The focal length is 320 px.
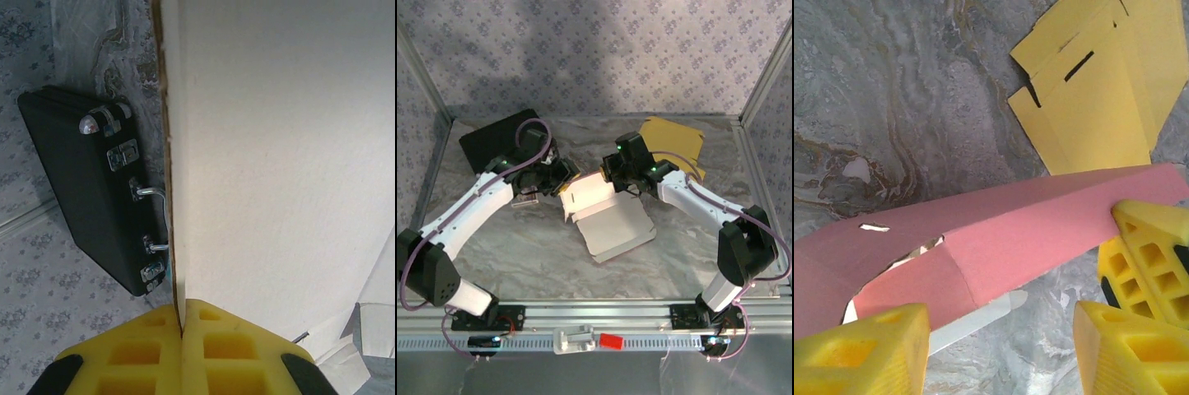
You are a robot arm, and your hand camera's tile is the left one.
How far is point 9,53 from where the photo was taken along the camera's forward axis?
16.67 inches

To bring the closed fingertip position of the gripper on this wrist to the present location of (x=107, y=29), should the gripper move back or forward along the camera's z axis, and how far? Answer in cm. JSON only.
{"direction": "forward", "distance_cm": 23.6}

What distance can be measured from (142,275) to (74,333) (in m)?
0.289

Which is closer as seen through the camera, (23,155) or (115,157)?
(115,157)

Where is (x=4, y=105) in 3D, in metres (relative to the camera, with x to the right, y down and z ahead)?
(-0.299, -0.144, 0.477)

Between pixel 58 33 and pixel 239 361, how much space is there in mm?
455

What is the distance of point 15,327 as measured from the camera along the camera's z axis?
61.2 cm

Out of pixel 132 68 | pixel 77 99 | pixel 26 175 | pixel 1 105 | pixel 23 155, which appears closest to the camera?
pixel 132 68

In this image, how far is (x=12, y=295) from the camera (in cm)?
63.9

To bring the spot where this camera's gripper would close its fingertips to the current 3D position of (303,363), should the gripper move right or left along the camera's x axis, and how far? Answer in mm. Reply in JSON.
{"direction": "right", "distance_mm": 24}

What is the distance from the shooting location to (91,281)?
70.2 cm

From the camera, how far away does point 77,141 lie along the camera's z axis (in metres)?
0.355

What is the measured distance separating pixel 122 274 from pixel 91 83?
0.897 feet

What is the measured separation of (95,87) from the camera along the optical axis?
401mm

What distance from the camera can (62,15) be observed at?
0.372 m

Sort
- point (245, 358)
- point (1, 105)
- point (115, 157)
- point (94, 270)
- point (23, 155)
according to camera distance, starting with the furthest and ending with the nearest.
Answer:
point (94, 270) → point (23, 155) → point (1, 105) → point (115, 157) → point (245, 358)

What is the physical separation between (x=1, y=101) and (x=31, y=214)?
13.00 inches

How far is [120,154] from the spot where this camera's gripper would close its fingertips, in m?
0.297

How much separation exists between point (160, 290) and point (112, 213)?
0.815ft

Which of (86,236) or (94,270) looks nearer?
(86,236)

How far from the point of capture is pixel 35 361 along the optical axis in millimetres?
593

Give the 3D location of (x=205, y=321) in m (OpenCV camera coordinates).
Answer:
(0.002, 0.030, 0.078)

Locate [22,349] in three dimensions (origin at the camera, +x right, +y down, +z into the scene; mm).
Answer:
(-338, 294, 596)

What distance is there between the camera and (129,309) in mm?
695

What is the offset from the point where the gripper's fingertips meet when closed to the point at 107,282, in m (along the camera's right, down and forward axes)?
(-0.198, 0.156, 0.618)

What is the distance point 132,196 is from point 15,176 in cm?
35.6

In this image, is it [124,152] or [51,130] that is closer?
[124,152]
